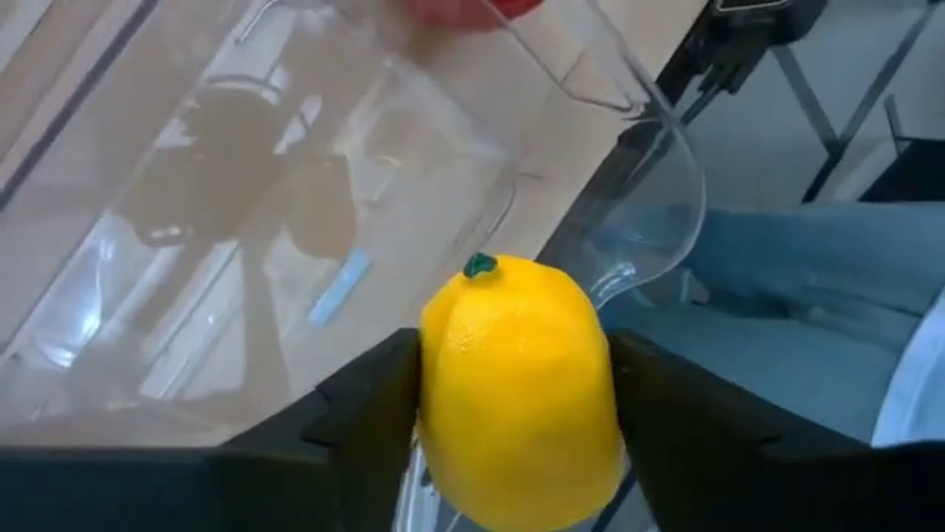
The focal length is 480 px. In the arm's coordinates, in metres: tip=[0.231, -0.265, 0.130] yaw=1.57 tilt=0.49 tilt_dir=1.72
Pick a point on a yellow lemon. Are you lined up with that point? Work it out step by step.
Yellow lemon: pixel (516, 392)
Where the gripper would land: (519, 353)
Error right in the picture ≈ -0.013 m
Error up in the picture ≈ 0.004 m
Picture right, in the arm's axes = (cos(yaw), sin(yaw)) = (cos(1.57), sin(1.57)) = (0.001, 1.000)
Picture up, in the arm's axes = (-sin(yaw), cos(yaw)) = (-1.000, 0.001)
Move = error right · picture right + error up · picture up = -0.013 · (0.001, 1.000) + 0.004 · (-1.000, 0.001) = (-0.004, -0.013) m
New position = tip + move = (0.231, -0.265) + (-0.004, -0.013) = (0.227, -0.278) m
Length of the move = √((-0.004)² + (-0.013)²) = 0.014 m
Lined up (within 0.02 m)? 0.014 < 0.02, so yes
